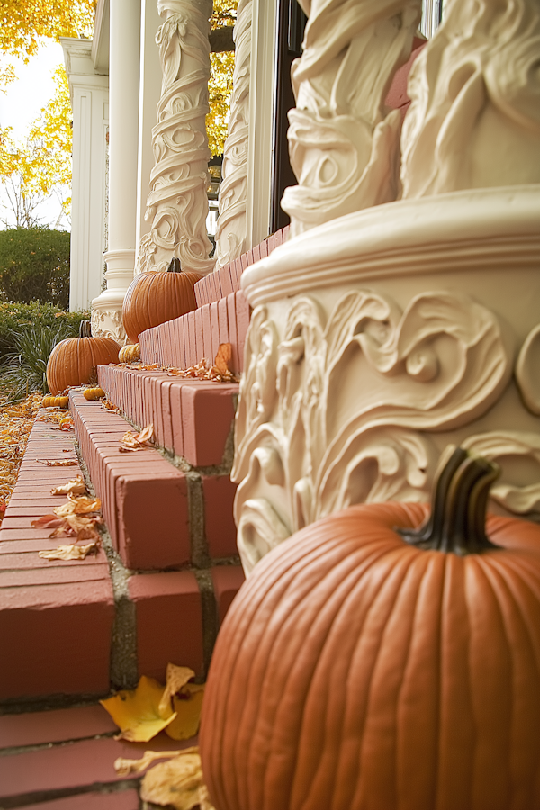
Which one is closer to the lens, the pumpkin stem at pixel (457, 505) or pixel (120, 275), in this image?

pumpkin stem at pixel (457, 505)

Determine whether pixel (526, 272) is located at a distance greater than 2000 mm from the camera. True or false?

false

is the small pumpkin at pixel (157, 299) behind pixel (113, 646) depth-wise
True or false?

true

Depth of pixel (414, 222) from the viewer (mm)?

1004

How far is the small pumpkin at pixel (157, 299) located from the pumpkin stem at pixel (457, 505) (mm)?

2174

